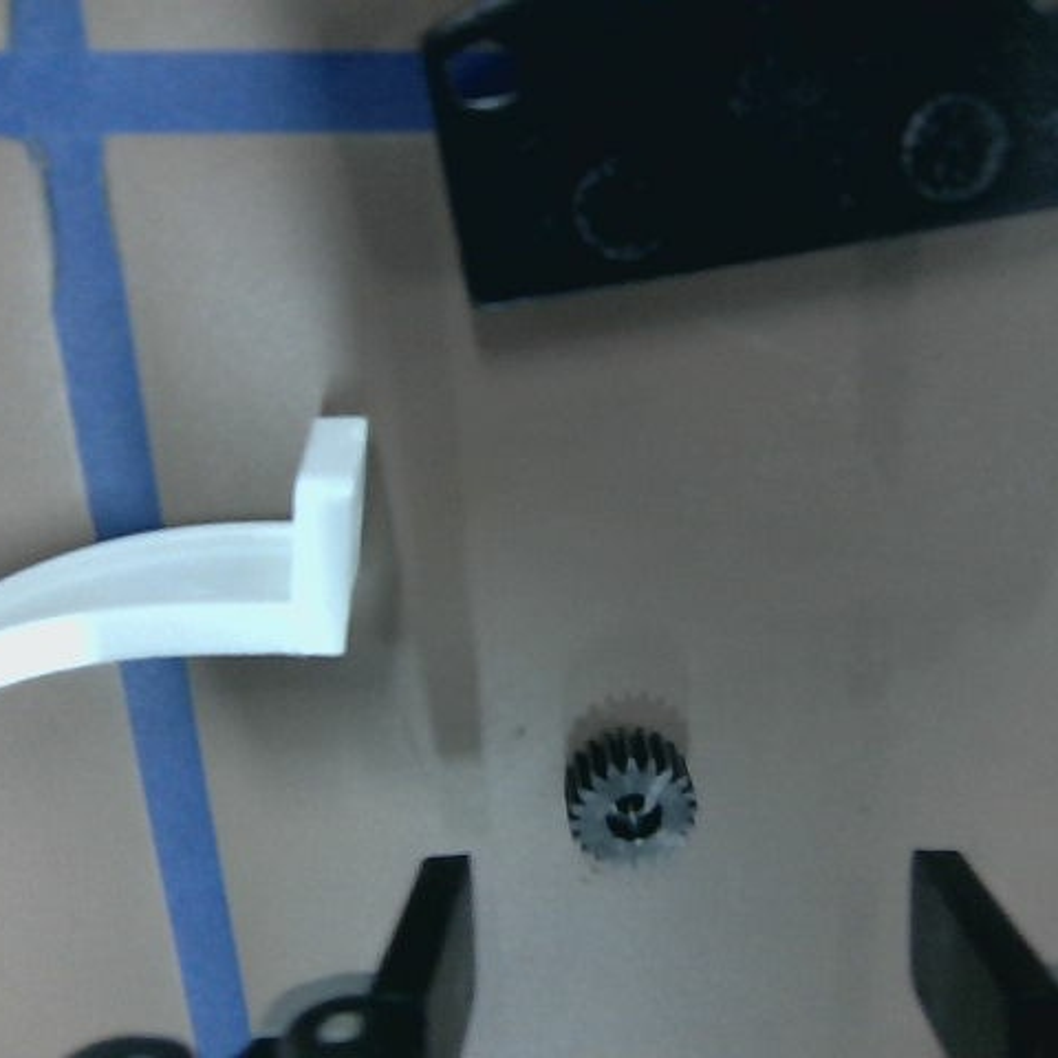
Query: Could you tell me the width of the small gear located at (631,799)?
a) 41 millimetres
b) 22 millimetres
Result: b) 22 millimetres
Query: What's the distance to the small gear located at (631,799) from the camera position?
a) 310 millimetres
b) 171 millimetres
Result: b) 171 millimetres
